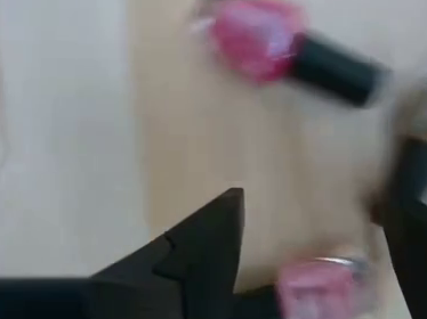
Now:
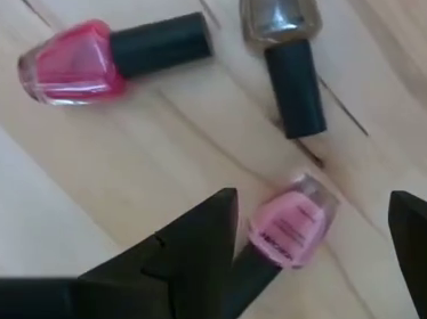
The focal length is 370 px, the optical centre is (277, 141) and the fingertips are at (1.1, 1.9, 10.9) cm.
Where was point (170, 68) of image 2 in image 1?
[317, 88]
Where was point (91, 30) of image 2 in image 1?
[289, 16]
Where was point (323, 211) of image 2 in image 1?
[360, 296]
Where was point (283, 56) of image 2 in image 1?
[418, 152]
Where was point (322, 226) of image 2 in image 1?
[354, 310]
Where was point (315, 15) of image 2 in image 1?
out of view
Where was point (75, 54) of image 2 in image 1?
[260, 24]
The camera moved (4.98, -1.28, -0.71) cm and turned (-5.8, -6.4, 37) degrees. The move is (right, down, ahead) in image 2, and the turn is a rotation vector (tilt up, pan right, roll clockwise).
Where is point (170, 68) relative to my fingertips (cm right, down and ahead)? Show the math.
In image 1: (317, 88)
Lens distortion: small
Without the rotation = (317, 88) rotated by (5.8, 6.4, -37) degrees = (304, 24)
Parallax in x = 304 - 170 = 134 px
Pixels from centre = 304 - 277 = 27 px
Depth = (focal length × move right - pixels from centre × move ahead) / parallax = (370 × 4.98 - 27 × (-0.71)) / 134 = (1842.6 - (-19.17)) / 134 = 1861.77 / 134 = 13.9 cm
Right of the camera = (x - centre x) × depth / focal length = (170 - 277) × 13.9 / 370 = -4.0 cm
Down from the camera = (y - centre y) × depth / focal length = (68 - 141) × 13.9 / 370 = -2.7 cm
Offset = (right, down, depth) - fingertips = (-4.0, -2.7, 13.9) - (1.1, 1.9, 10.9) = (-5.1, -4.6, 3.0) cm
Between the fingers? no
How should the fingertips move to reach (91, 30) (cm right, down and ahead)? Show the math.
In image 1: (289, 16)
Lens distortion: small
Without the rotation = (289, 16) rotated by (5.8, 6.4, -37) degrees = (236, -19)
Parallax in x = 236 - 91 = 145 px
Pixels from centre = 236 - 277 = -41 px
Depth = (focal length × move right - pixels from centre × move ahead) / parallax = (370 × 4.98 - (-41) × (-0.71)) / 145 = (1842.6 - 29.11) / 145 = 1813.49 / 145 = 12.5 cm
Right of the camera = (x - centre x) × depth / focal length = (91 - 277) × 12.5 / 370 = -6.3 cm
Down from the camera = (y - centre y) × depth / focal length = (30 - 141) × 12.5 / 370 = -3.8 cm
Offset = (right, down, depth) - fingertips = (-6.3, -3.8, 12.5) - (1.1, 1.9, 10.9) = (-7.4, -5.7, 1.6) cm
Between the fingers? no
